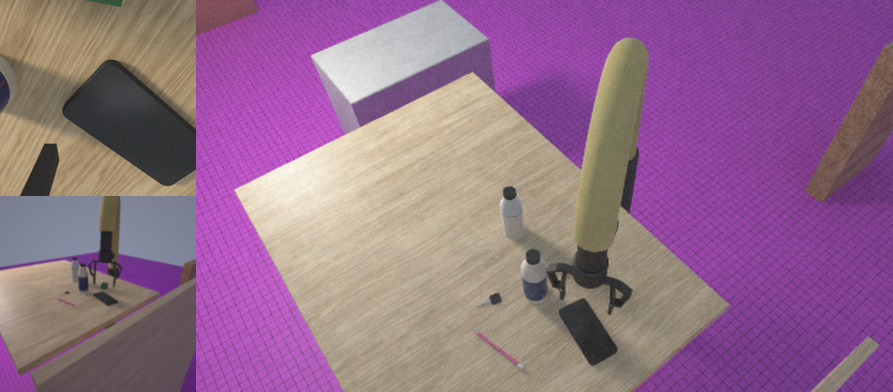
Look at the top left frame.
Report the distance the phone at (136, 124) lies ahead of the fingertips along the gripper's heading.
0.054 meters
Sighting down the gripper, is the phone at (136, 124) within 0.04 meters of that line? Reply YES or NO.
YES
